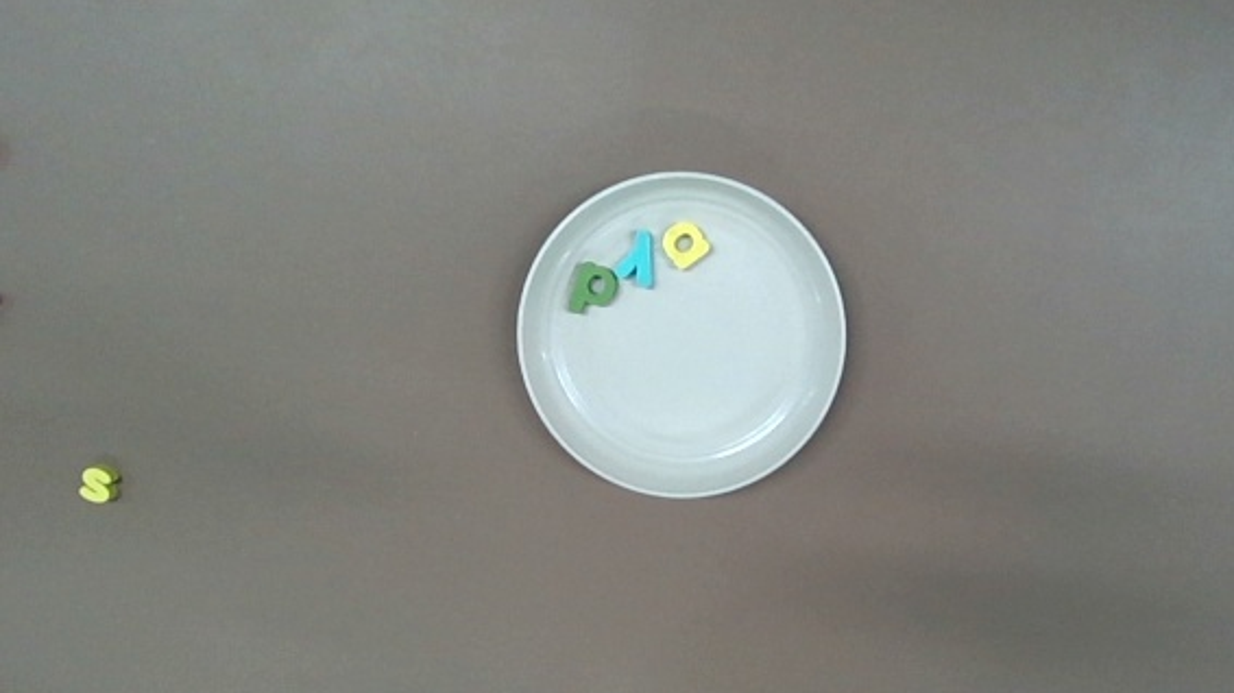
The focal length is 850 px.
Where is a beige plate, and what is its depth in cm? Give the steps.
Location: (700, 404)
Edge pixels: (517, 335), (847, 335)
Span in the image = 847 - 517 = 330 px
Real span ≈ 19.9 cm
Depth = focal length × real span / span in the image = 850 × 19.9 / 330 = 51.3 cm
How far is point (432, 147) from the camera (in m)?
0.511
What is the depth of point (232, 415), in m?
0.558
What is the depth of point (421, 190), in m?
0.518
